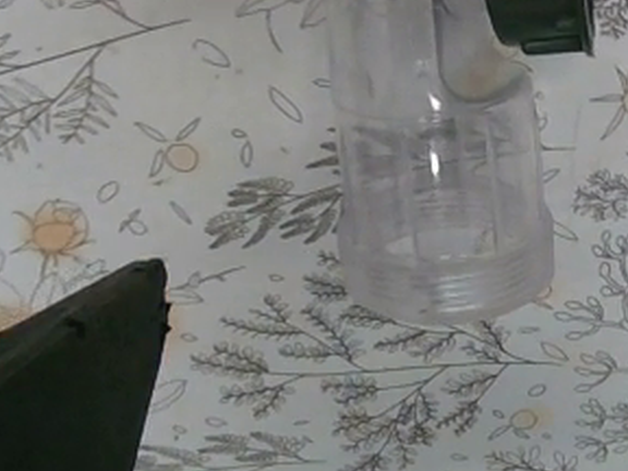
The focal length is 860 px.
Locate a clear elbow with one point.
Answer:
(437, 142)

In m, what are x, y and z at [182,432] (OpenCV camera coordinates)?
(-0.045, 0.068, 0.311)

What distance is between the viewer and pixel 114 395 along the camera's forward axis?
130 mm

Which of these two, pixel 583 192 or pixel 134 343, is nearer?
pixel 134 343

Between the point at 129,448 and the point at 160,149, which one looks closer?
the point at 129,448

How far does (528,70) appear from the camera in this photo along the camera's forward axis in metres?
0.233

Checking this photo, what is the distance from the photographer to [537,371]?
0.288m

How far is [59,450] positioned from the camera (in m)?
0.112

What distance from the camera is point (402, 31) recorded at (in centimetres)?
23.0

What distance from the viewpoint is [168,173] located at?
0.258 m

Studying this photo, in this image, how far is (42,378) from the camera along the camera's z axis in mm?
106

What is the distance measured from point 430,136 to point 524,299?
0.062m

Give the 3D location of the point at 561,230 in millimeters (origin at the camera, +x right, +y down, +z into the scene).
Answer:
(76, -2, 259)

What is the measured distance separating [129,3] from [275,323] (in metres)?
0.111

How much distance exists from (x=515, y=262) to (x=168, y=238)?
0.352ft

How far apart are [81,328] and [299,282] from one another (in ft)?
0.522

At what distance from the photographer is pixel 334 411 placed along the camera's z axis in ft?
0.991

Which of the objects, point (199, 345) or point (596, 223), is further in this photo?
point (199, 345)
